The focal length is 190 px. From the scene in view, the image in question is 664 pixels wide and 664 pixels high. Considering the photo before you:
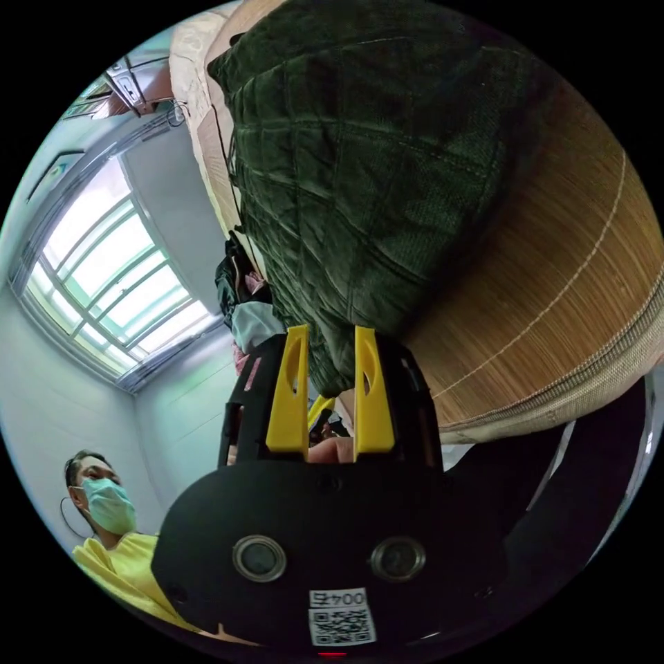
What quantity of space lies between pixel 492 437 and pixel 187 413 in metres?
2.907

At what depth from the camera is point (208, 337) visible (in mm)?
2521

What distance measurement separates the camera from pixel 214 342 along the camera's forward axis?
2.496m

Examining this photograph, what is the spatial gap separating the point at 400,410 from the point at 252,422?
0.057 metres

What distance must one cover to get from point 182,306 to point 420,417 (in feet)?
9.228

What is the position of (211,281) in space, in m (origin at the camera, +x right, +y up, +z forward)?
(-1.437, 0.632, 1.964)

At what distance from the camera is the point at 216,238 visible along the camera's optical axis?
1.596m

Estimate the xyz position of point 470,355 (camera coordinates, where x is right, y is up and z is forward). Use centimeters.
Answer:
(9.3, -1.4, 10.9)

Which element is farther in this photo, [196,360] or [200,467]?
[196,360]

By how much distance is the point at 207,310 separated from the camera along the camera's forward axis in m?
2.270

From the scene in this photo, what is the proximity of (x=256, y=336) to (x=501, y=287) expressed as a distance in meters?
0.687

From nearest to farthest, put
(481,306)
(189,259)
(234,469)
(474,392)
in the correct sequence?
(234,469) → (481,306) → (474,392) → (189,259)

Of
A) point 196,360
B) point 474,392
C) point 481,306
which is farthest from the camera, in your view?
point 196,360

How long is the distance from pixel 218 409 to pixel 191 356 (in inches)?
37.86

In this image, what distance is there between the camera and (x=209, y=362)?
2.339 metres

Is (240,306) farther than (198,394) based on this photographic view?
No

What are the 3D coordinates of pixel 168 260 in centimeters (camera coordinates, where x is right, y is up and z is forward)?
(-171.9, 78.2, 148.1)

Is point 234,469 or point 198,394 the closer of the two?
point 234,469

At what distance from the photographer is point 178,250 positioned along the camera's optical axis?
1.458 m

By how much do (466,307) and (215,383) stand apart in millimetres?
2728

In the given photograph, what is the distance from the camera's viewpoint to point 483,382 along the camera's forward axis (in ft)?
0.351

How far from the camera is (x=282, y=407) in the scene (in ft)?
0.229

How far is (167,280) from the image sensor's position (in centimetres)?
167.7
